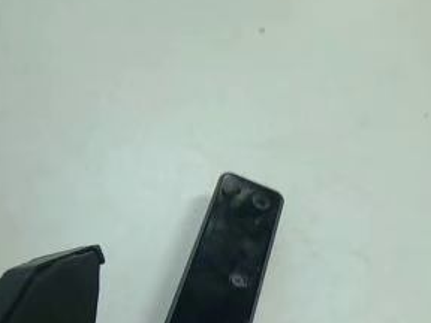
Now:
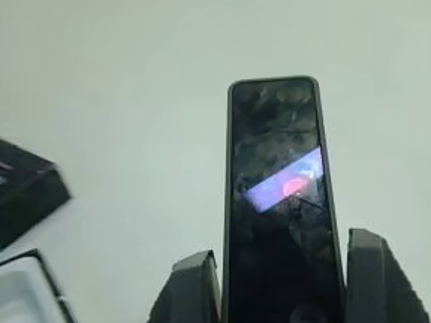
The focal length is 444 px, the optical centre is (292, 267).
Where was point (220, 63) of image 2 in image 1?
out of view
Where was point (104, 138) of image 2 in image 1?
out of view
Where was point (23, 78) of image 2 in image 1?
out of view
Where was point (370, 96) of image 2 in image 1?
out of view
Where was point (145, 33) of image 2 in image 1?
out of view
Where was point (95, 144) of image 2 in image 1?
out of view
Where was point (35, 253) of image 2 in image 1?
out of view
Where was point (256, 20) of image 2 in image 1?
out of view
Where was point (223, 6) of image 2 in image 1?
out of view
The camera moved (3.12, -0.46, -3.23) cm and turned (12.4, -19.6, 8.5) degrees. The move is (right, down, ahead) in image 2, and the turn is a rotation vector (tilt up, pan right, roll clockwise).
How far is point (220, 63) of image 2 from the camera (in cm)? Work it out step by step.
In image 1: out of view, so can't triangulate
Depth: about 38.6 cm
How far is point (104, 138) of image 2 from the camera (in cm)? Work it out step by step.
In image 1: out of view, so can't triangulate
Depth: about 31.3 cm
